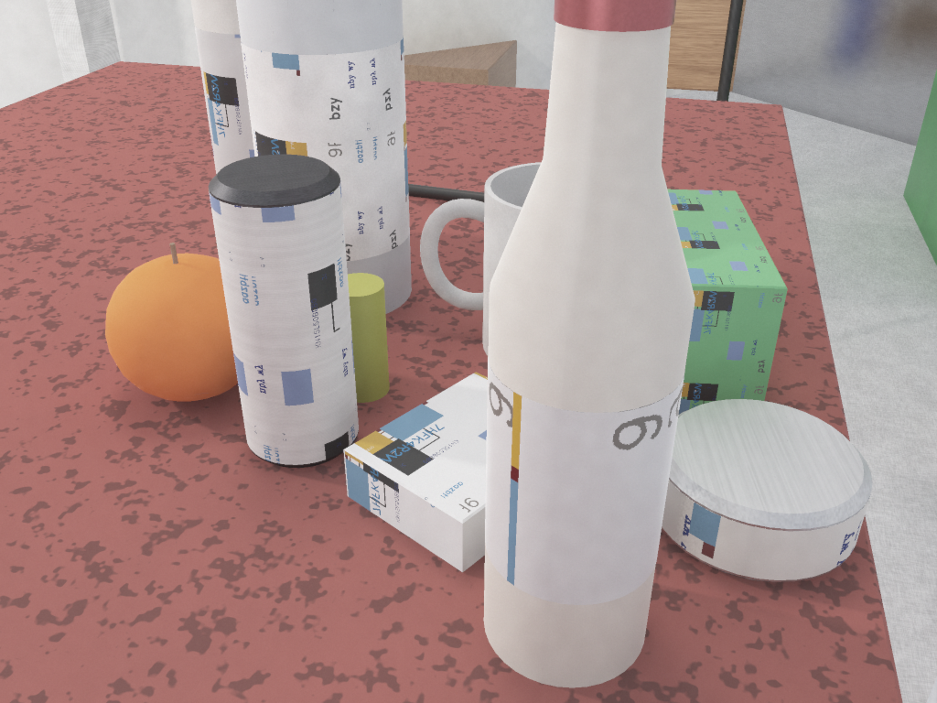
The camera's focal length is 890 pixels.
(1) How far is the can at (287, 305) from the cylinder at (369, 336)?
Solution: about 8.0 centimetres
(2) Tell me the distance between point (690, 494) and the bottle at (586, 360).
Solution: about 13.1 centimetres
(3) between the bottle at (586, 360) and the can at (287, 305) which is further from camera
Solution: the can
